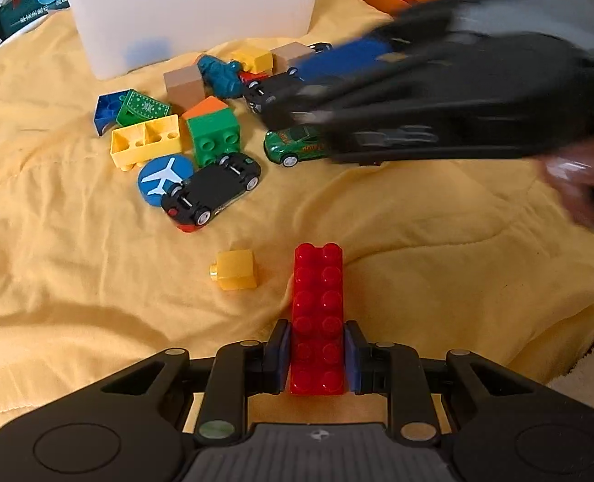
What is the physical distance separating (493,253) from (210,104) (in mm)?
222

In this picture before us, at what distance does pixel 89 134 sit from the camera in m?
0.226

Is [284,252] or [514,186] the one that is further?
[514,186]

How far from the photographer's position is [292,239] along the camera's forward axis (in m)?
0.193

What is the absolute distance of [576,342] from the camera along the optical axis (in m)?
0.160

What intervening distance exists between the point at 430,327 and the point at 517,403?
11.3cm

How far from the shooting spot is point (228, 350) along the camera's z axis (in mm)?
98

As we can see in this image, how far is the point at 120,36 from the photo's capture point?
0.241 m

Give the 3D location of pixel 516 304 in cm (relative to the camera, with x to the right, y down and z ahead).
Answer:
(13.6, 3.9, 17.8)

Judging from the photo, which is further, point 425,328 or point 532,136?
point 425,328

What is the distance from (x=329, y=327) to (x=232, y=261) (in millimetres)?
61

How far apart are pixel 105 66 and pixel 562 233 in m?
0.433

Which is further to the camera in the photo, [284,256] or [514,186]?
[514,186]

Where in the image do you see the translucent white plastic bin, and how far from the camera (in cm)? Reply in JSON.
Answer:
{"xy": [198, 1], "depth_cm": 24.3}

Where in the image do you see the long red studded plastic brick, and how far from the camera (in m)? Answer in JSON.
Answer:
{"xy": [319, 316], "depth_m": 0.145}

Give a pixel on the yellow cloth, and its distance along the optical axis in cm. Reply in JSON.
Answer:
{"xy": [65, 247], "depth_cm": 17.8}

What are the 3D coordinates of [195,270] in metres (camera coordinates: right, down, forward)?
(-0.056, 0.016, 0.182)

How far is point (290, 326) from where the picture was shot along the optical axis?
136mm

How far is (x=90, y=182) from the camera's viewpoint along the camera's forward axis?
205mm

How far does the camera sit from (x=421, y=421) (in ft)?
0.197
